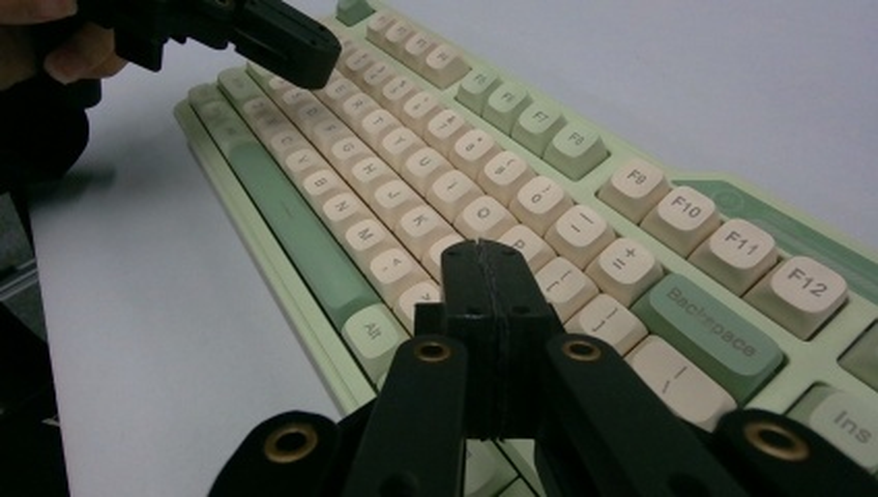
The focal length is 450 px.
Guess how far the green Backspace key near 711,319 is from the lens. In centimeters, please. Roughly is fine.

About 12 cm

